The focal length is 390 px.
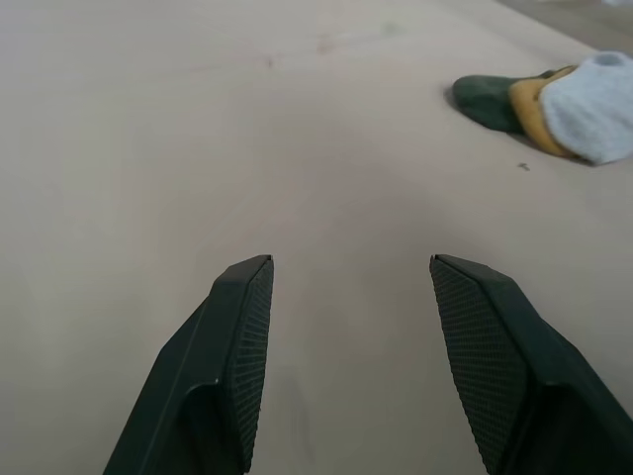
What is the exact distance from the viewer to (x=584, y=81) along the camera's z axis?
0.28 meters

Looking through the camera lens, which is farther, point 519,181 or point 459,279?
point 519,181

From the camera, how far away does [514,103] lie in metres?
0.28

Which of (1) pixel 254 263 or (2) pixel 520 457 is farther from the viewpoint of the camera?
(1) pixel 254 263

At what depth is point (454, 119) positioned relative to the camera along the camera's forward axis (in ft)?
0.94

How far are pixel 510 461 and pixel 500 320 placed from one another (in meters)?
0.02

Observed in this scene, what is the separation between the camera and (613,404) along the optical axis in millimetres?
57

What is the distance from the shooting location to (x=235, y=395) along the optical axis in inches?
2.45

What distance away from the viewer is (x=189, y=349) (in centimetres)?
6.3

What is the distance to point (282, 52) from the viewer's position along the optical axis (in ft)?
1.04

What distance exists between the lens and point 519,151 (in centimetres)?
27.0

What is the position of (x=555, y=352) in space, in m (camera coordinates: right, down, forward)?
(0.038, 0.018, 0.061)

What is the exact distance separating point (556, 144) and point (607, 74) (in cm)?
7.2

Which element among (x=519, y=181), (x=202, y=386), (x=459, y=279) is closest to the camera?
(x=202, y=386)

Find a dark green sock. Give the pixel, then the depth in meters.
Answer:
[490,100], 0.295 meters

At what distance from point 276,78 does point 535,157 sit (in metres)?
0.19

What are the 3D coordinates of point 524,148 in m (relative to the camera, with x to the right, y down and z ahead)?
(0.147, -0.065, 0.273)

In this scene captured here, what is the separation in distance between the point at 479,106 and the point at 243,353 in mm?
291
